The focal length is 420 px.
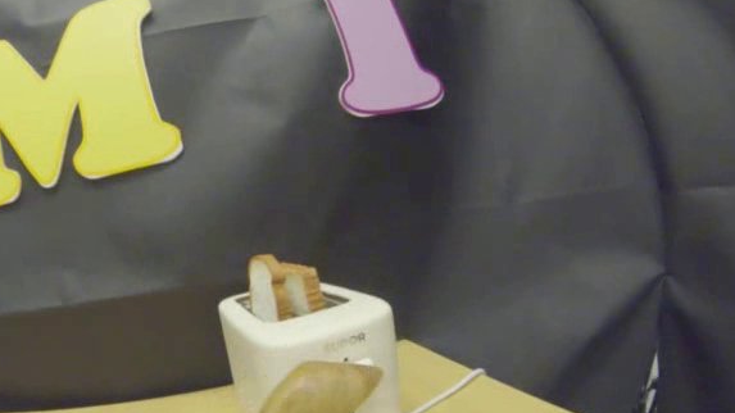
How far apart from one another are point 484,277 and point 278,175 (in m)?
0.34

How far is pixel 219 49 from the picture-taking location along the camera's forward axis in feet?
1.66

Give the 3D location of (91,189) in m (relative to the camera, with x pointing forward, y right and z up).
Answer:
(0.452, -0.340, 0.038)

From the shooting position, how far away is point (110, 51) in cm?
47.4

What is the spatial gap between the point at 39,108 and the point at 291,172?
1.200 feet

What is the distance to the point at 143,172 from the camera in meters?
0.47

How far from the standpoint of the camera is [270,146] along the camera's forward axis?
0.51 metres

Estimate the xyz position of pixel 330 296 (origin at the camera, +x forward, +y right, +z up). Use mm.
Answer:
(402, -34, -98)

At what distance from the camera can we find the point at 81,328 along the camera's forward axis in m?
0.43

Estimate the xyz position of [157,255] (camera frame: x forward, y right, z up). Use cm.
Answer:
(46.9, -25.6, -6.5)

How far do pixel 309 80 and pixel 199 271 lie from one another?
31.1 cm

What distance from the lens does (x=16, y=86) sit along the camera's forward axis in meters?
0.44

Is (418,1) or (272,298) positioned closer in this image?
(272,298)

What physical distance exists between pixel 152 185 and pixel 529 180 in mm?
537

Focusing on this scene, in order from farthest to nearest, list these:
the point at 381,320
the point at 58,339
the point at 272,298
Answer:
1. the point at 58,339
2. the point at 272,298
3. the point at 381,320

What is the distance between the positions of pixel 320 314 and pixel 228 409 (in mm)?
220

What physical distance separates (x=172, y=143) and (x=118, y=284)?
21.7cm

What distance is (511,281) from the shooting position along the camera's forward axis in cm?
61.5

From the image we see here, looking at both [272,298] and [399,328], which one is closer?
[272,298]

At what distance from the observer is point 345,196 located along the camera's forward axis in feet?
1.78

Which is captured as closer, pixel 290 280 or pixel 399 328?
pixel 290 280

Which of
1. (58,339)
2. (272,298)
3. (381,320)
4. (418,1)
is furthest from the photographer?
(418,1)

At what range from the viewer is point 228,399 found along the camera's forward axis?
449 mm
